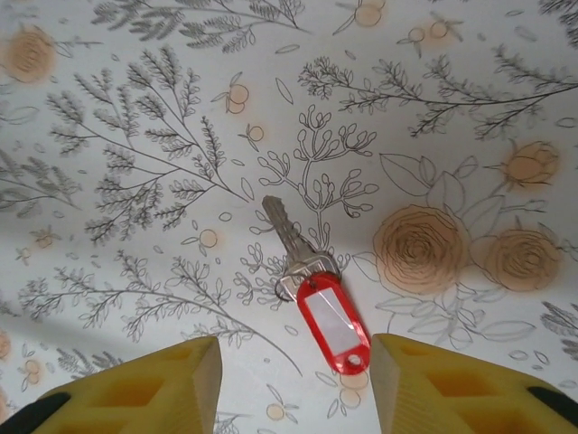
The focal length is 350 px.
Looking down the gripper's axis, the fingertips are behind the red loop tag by 56 millimetres.
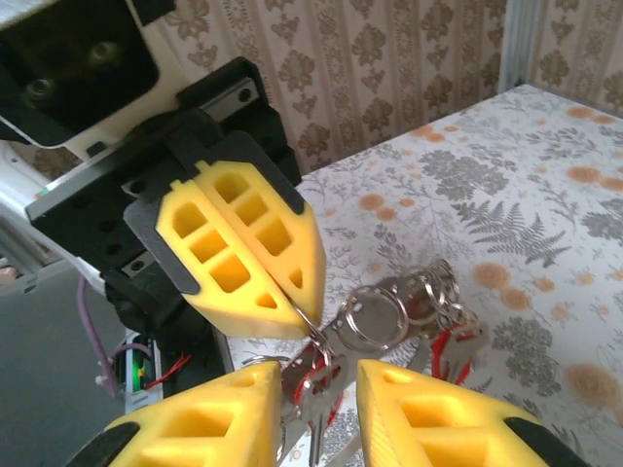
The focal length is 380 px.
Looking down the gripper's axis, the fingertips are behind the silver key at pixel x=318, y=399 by 20 millimetres.
